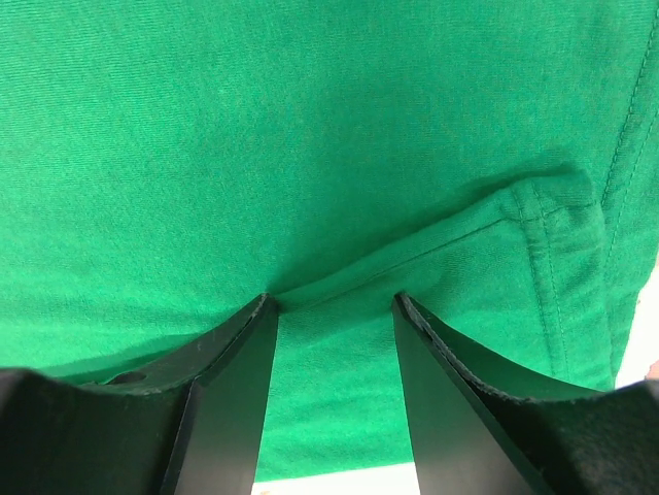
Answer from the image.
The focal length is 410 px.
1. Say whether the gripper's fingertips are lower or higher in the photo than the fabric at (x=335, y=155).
lower
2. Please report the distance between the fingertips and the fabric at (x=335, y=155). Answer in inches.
2.2 in
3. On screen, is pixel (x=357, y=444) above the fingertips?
no
